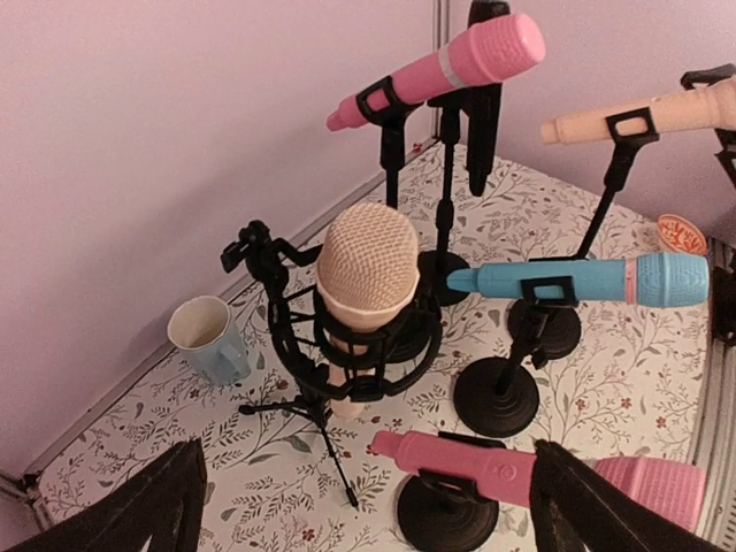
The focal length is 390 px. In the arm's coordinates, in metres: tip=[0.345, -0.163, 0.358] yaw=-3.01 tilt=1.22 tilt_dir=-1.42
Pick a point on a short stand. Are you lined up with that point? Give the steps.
Short stand: at (443, 514)
Going straight down, the gripper lands: below the image
Gap right in the image ≈ 0.067 m
Gap up in the image ≈ 0.039 m
Image right, in the arm's axes = (cos(yaw), sin(yaw)) = (cos(-3.01), sin(-3.01)) = (-0.991, -0.131)
Image up, in the arm's axes = (-sin(yaw), cos(yaw)) = (0.131, -0.991)
Move = gap right × image right + gap up × image up = 0.067 × (-0.991, -0.131) + 0.039 × (0.131, -0.991) = (-0.061, -0.047) m
New position = tip + move = (0.345, -0.163) + (-0.061, -0.047) = (0.284, -0.210) m
Length of the move = √((-0.061)² + (-0.047)²) = 0.077 m
Lined up (within 0.02 m)? 0.077 ≥ 0.02, so no
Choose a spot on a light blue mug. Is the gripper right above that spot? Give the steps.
Light blue mug: at (202, 328)
Going straight down, the gripper lands: below the image
Gap right in the image ≈ -0.226 m
Gap up in the image ≈ 0.255 m
Image right, in the arm's axes = (cos(yaw), sin(yaw)) = (cos(-3.01), sin(-3.01)) = (-0.991, -0.131)
Image up, in the arm's axes = (-sin(yaw), cos(yaw)) = (0.131, -0.991)
Move = gap right × image right + gap up × image up = -0.226 × (-0.991, -0.131) + 0.255 × (0.131, -0.991) = (0.257, -0.223) m
New position = tip + move = (0.345, -0.163) + (0.257, -0.223) = (0.602, -0.386) m
Length of the move = √(0.257² + (-0.223)²) = 0.340 m
Lined up (within 0.02 m)? 0.340 ≥ 0.02, so no
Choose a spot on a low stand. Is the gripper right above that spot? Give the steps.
Low stand: at (497, 393)
Going straight down, the gripper lands: below the image
Gap right in the image ≈ 0.147 m
Gap up in the image ≈ 0.180 m
Image right, in the arm's axes = (cos(yaw), sin(yaw)) = (cos(-3.01), sin(-3.01)) = (-0.991, -0.131)
Image up, in the arm's axes = (-sin(yaw), cos(yaw)) = (0.131, -0.991)
Move = gap right × image right + gap up × image up = 0.147 × (-0.991, -0.131) + 0.180 × (0.131, -0.991) = (-0.122, -0.198) m
New position = tip + move = (0.345, -0.163) + (-0.122, -0.198) = (0.223, -0.361) m
Length of the move = √((-0.122)² + (-0.198)²) = 0.233 m
Lined up (within 0.02 m)? 0.233 ≥ 0.02, so no
